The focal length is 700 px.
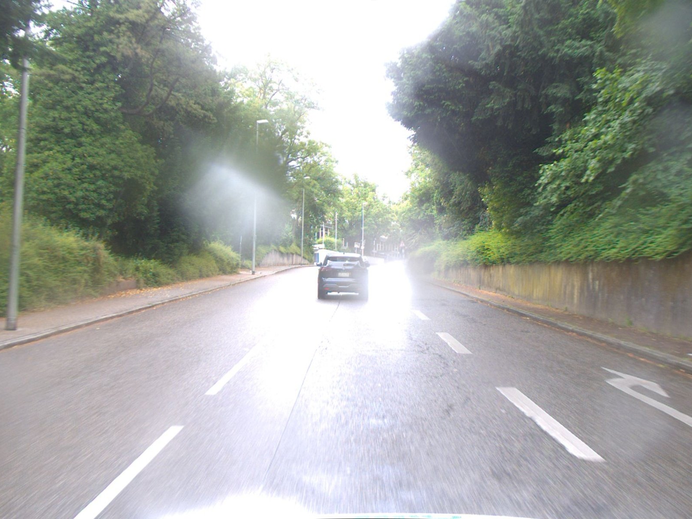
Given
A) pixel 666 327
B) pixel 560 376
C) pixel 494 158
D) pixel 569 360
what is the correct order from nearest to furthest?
pixel 560 376
pixel 569 360
pixel 666 327
pixel 494 158

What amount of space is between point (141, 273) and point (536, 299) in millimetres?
15054

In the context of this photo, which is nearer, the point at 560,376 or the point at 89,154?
the point at 560,376

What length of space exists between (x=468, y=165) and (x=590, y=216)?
221 inches

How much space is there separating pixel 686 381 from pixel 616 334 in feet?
15.2

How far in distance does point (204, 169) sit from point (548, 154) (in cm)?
1703

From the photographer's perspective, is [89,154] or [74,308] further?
[89,154]

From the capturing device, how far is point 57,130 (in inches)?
985

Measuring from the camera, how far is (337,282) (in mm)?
23947

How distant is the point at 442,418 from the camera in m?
6.58

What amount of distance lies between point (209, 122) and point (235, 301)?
13683 millimetres

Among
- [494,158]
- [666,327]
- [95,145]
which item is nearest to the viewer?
[666,327]

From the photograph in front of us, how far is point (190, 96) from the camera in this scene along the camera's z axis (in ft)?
102

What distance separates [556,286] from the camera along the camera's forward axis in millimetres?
21183

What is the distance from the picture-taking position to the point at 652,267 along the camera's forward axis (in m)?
14.6

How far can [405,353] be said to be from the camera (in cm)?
1086

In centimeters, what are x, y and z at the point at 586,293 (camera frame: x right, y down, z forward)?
(645, 88, 1852)

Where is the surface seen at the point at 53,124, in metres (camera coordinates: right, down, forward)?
(-9.89, -4.37, 23.99)

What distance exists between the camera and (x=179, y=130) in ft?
103

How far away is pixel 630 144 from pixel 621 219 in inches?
81.0

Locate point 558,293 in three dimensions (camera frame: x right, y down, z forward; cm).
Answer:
(645, 100, 2104)

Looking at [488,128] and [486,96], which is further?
[488,128]

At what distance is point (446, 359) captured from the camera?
34.5ft
